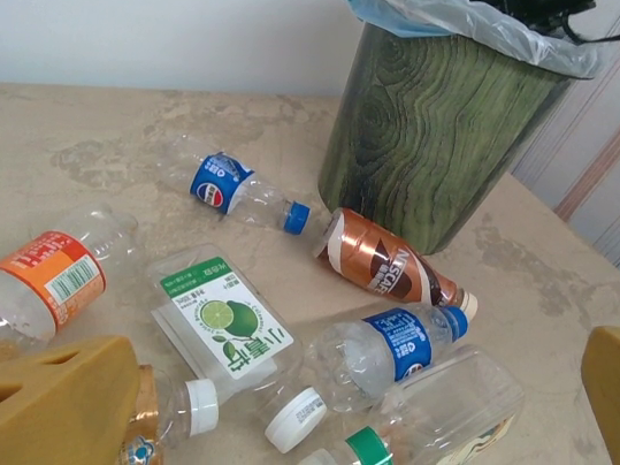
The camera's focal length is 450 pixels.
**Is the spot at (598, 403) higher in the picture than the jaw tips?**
no

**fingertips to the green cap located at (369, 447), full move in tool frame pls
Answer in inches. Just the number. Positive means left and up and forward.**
[-0.4, -7.5, +4.2]

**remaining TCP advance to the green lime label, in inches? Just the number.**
6.8

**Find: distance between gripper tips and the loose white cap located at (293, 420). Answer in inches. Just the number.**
8.5

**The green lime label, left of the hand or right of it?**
left

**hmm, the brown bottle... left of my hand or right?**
right

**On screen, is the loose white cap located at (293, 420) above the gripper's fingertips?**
no

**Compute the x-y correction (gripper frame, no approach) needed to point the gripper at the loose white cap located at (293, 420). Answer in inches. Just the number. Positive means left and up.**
[+1.5, -7.1]

